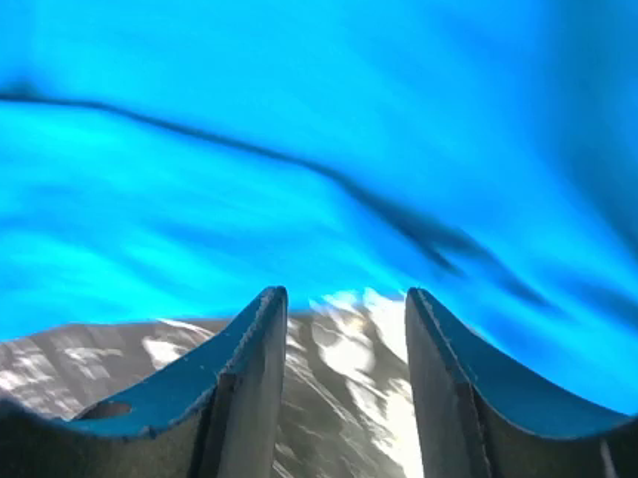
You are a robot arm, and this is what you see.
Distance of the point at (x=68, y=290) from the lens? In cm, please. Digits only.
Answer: 34.9
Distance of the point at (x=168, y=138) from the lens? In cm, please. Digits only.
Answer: 27.1
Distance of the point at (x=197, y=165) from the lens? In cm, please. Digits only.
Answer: 27.1
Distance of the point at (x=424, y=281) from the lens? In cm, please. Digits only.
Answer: 24.4
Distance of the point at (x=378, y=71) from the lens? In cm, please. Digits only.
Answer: 20.9
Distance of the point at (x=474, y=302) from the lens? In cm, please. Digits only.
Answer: 23.8
